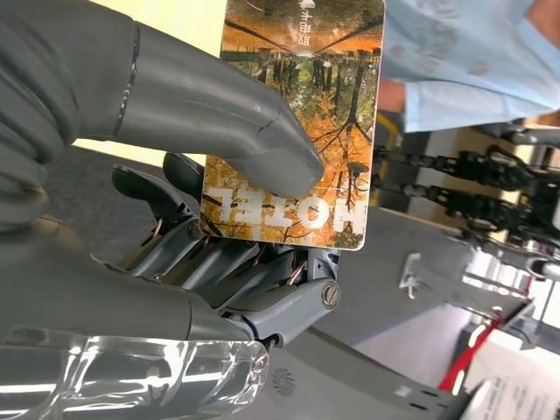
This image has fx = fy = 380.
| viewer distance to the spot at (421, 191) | 2.14 m. |
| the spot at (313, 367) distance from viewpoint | 1.20 m. |
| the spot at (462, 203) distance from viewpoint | 1.96 m. |
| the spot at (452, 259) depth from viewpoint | 3.30 m. |
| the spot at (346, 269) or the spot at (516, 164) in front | The spot at (516, 164). |
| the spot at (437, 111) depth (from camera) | 0.81 m. |
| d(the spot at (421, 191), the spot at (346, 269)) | 0.74 m. |
